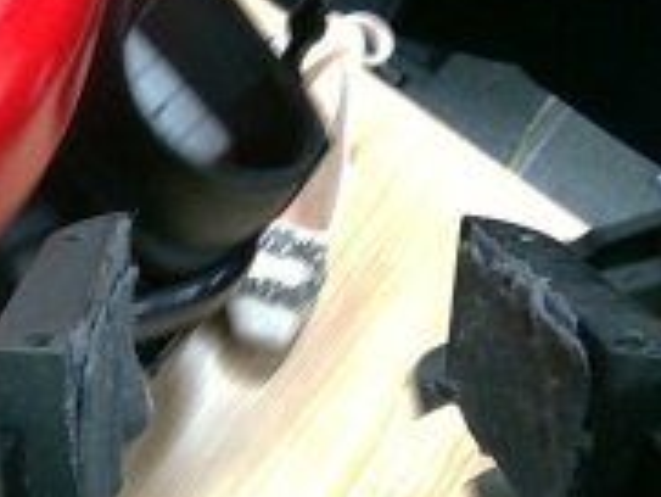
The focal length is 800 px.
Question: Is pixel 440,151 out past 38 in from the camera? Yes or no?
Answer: no

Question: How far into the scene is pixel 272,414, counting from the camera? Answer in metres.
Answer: 0.433 m

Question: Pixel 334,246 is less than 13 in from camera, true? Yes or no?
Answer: no

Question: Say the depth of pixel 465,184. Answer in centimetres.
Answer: 59.0 cm

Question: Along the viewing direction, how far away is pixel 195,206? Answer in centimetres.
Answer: 28.9 cm

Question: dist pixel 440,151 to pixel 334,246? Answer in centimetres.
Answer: 13.5 cm

